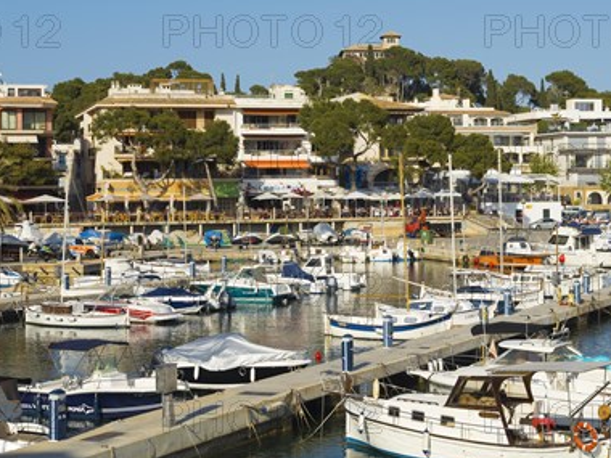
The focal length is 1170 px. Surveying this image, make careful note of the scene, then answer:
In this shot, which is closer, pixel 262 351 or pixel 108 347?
pixel 262 351

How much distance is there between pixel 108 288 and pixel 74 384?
27584mm

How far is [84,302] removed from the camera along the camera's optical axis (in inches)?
2074

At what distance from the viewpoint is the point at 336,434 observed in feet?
102

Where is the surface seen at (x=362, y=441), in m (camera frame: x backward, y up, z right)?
(-29.42, -5.34, 1.44)

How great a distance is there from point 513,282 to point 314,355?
22238 mm

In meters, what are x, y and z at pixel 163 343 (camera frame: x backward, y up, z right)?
(-48.19, -4.70, -5.86)

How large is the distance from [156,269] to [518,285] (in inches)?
880

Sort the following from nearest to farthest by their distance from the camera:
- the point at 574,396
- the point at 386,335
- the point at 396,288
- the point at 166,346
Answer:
the point at 574,396 < the point at 386,335 < the point at 166,346 < the point at 396,288

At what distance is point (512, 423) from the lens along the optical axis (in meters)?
27.9

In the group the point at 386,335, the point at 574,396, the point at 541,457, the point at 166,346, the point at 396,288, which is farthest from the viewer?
the point at 396,288

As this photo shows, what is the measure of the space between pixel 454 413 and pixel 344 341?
241 inches

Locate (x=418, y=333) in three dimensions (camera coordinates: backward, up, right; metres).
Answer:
(-44.58, -3.99, 4.33)

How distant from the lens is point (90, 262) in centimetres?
7204

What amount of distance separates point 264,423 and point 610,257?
174 ft

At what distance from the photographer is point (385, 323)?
40267mm

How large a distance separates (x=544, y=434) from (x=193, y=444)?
822 cm

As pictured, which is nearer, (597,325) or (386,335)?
(386,335)

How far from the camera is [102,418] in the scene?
3140 cm

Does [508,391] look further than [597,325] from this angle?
No

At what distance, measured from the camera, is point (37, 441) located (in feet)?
88.2

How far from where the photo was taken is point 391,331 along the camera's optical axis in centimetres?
4118

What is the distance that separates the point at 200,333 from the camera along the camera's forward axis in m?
51.5
